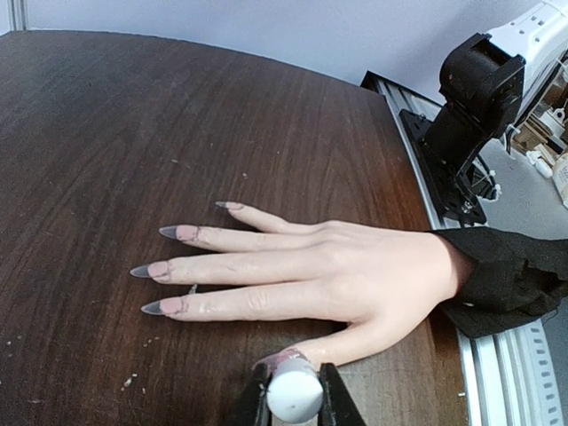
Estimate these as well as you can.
> distance from camera to the surface at (493, 96)?
Somewhere near 215 mm.
> distance from camera to the surface at (432, 224)?
Somewhere near 256 mm.
> distance from camera to the surface at (452, 132)?
Somewhere near 282 mm.
> distance from camera to the surface at (536, 246)?
Somewhere near 209 mm.
> distance from camera to the surface at (127, 191)?
Somewhere near 183 mm.
